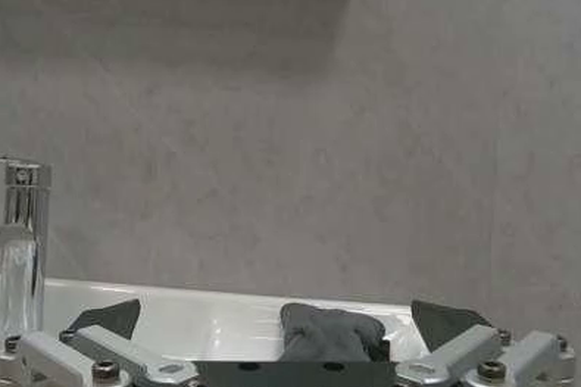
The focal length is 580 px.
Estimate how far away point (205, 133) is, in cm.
64.4
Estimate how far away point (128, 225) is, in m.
0.641
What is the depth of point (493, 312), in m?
0.631
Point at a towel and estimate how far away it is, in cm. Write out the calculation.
Position in the image: (333, 333)
Opposite edges: (281, 332), (384, 332)
Apparent size = 384 - 281 = 103 px
Actual size ≈ 10.1 cm
Depth = focal length × actual size / apparent size = 580 × 10.1 / 103 = 56.9 cm
